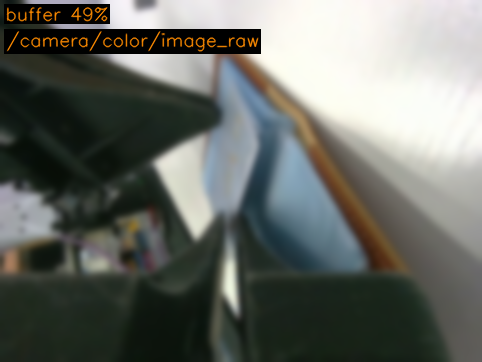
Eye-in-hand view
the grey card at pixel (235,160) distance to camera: 14.0cm
